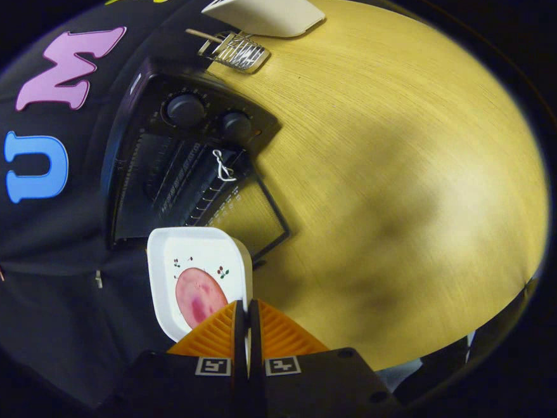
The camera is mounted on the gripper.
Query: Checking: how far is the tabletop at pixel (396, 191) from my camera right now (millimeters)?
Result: about 195 mm
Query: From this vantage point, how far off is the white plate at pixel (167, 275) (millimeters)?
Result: about 214 mm
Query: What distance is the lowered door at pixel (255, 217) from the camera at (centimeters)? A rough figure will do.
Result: about 31 cm
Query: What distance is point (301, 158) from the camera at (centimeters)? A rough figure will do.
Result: about 27 cm
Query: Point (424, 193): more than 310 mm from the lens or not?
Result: no
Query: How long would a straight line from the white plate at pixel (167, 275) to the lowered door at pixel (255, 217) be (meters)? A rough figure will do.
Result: about 0.16 m
